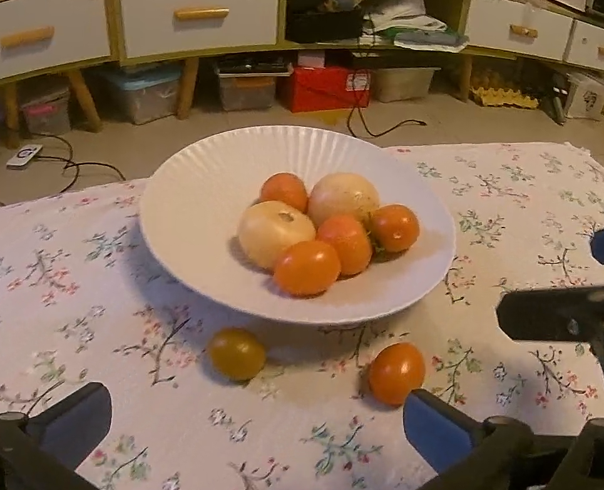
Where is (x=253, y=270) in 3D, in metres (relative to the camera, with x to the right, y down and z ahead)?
(-0.031, 0.016, 0.292)

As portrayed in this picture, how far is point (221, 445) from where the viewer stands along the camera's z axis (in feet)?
0.72

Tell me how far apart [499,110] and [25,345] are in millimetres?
1509

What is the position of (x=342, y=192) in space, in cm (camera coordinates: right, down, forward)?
(2.8, -3.5, 31.4)

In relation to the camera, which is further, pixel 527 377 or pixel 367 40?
pixel 367 40

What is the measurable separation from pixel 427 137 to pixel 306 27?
1.368 feet

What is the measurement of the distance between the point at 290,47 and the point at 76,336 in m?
0.99

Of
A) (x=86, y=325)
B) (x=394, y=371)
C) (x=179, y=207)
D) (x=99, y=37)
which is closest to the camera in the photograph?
(x=394, y=371)

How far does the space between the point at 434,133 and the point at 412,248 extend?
0.99m

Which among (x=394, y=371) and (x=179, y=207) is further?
(x=179, y=207)

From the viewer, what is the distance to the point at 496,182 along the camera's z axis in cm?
43.4

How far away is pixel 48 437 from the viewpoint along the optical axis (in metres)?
0.09

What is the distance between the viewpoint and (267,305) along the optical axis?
0.25 m

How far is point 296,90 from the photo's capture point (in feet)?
3.82

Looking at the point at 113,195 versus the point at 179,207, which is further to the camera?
the point at 113,195

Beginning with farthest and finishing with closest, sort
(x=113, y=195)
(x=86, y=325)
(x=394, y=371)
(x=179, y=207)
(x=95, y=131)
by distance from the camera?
(x=95, y=131) → (x=113, y=195) → (x=179, y=207) → (x=86, y=325) → (x=394, y=371)

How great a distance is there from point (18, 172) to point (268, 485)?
1002 millimetres

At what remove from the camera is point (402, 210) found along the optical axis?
0.30 m

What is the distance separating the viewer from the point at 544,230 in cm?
38.2

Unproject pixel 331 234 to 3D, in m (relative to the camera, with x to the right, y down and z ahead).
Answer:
(0.018, -0.006, 0.285)

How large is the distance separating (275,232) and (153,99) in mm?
940

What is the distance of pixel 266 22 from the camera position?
101.2 centimetres

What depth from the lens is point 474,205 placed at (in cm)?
39.4
